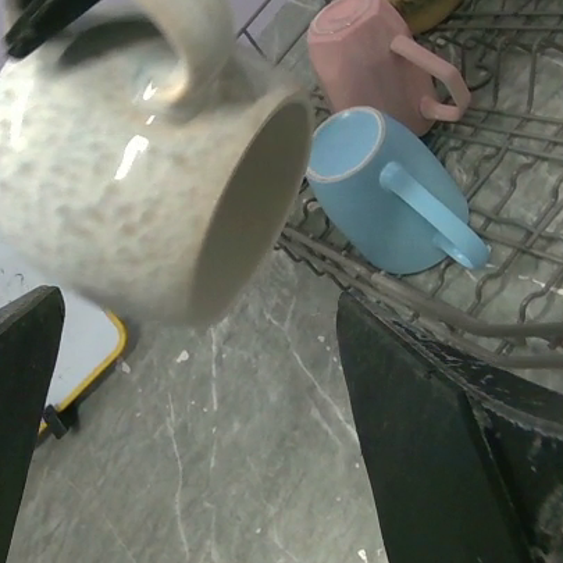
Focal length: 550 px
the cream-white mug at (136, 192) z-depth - 137 millimetres
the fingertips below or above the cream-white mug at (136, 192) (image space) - Below
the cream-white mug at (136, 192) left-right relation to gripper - Left
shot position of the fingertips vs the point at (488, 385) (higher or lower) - Higher
